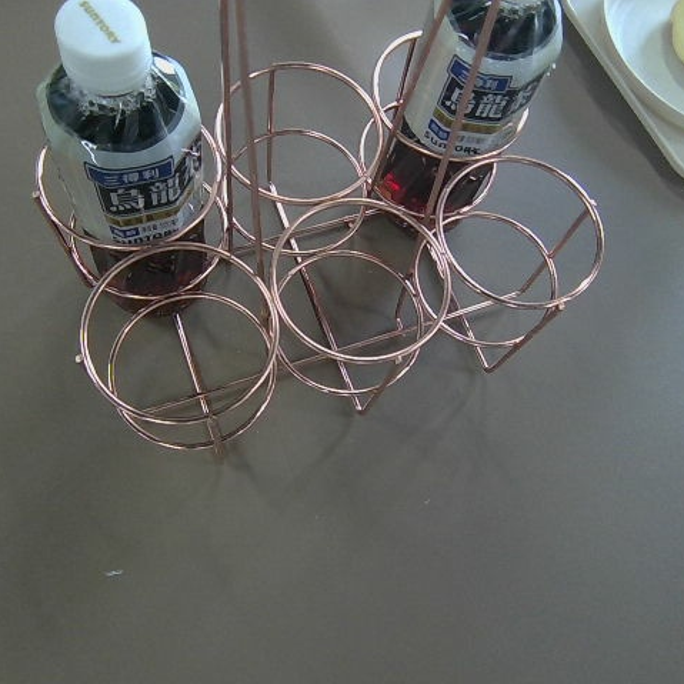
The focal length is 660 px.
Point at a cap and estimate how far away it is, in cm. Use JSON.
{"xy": [102, 33], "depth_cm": 22.0}
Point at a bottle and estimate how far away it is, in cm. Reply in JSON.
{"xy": [117, 104], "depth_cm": 24.1}
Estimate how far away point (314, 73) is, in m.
0.494
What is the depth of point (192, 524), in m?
0.376
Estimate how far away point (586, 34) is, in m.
0.523
